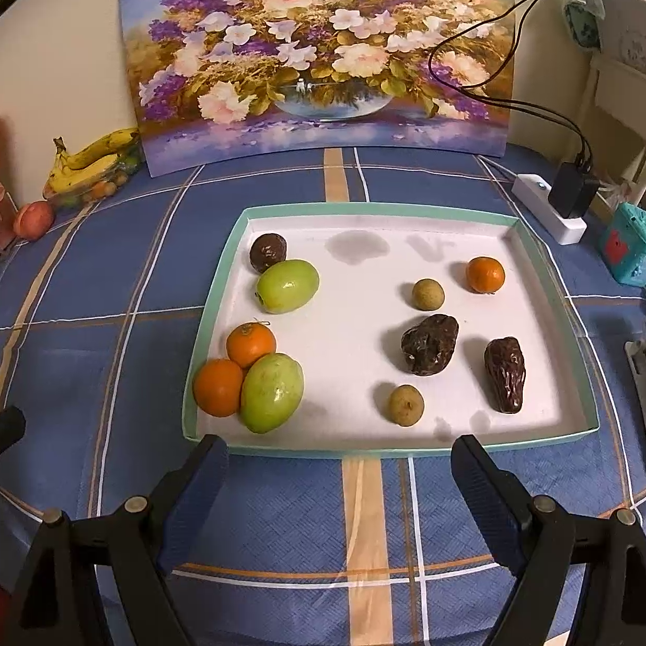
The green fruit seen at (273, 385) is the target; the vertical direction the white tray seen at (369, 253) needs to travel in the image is down.
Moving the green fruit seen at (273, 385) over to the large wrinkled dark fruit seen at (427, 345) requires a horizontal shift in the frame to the right.
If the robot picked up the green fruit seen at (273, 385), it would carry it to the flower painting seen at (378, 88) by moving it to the right in the frame.
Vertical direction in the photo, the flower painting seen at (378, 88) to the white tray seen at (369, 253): down.
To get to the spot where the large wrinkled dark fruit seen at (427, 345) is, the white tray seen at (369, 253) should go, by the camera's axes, 29 millimeters to the right, 87 millimeters down and 83 millimeters back.
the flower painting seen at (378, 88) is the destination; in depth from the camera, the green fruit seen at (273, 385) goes farther
